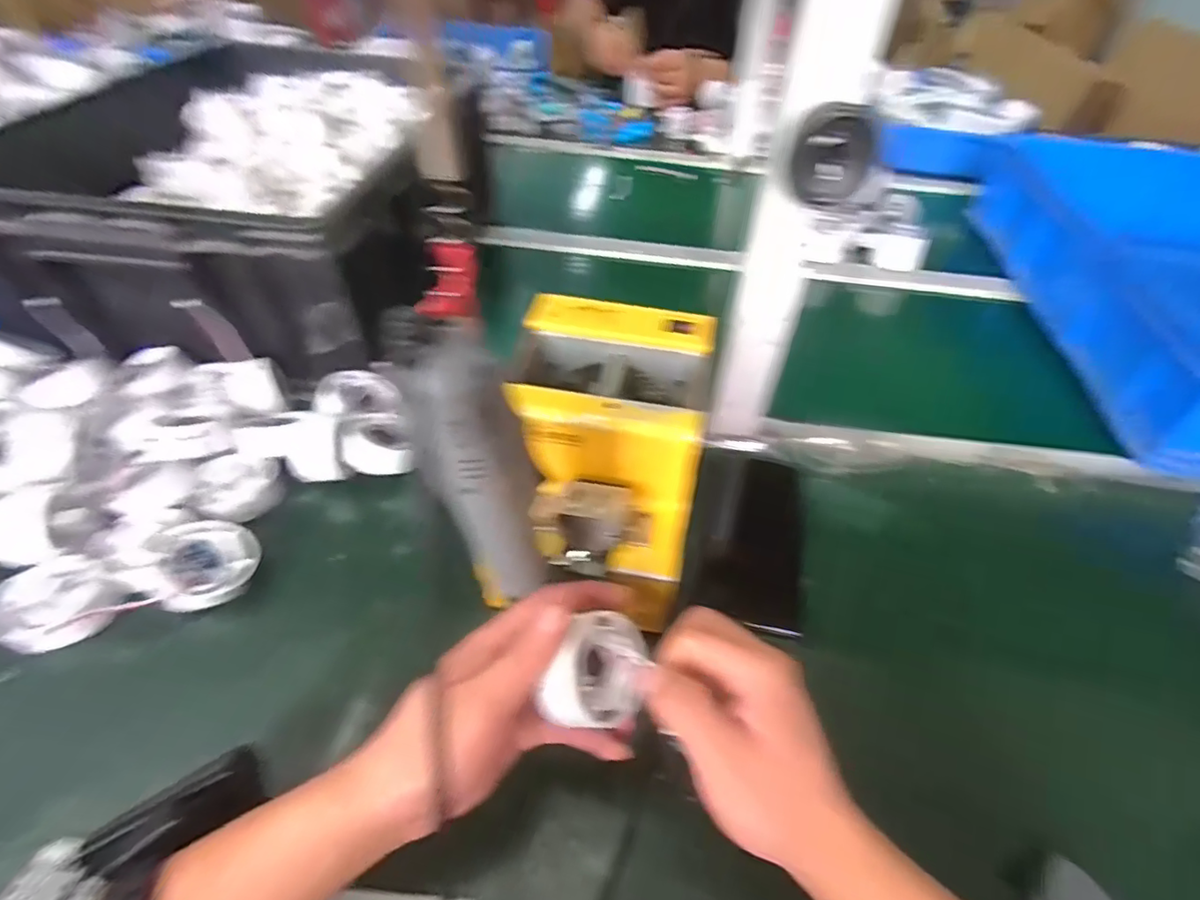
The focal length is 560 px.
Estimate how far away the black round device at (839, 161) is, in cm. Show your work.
Endpoints: (834, 102), (834, 207)
Physical size ~ 5.9 cm
Size in pixels = 207 - 102 = 105 px
Distance = focal length * physical size / size in pixels = 560 * 5.9 / 105 = 31.5 cm
